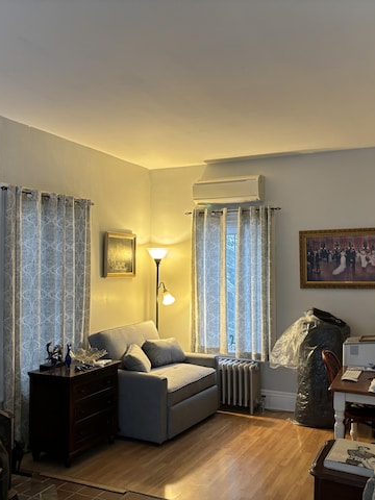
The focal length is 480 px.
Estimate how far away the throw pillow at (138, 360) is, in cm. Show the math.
Edge pixels: (121, 361), (150, 362)
Actual span ≈ 26.1 cm
Span in the image = √((150 − 121)² + (362 − 361)²) = 29 px
Distance from the camera = focal length × actual span / span in the image = 480 × 26.1 / 29 = 432.0 cm
